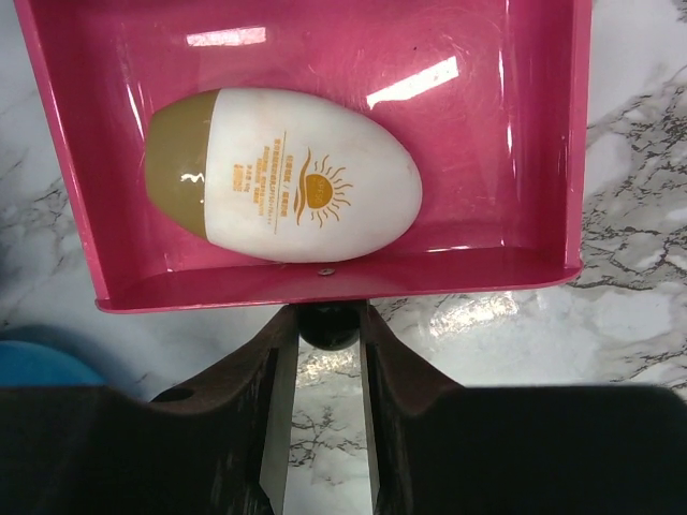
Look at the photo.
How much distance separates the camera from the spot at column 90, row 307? Approximately 20.0 cm.
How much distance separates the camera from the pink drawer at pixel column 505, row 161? Approximately 16.1 cm.
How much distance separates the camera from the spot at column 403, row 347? Approximately 10.4 cm.
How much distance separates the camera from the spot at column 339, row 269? Approximately 16.1 cm.
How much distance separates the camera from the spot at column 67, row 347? Approximately 20.6 cm.
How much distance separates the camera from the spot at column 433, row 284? Approximately 14.1 cm.
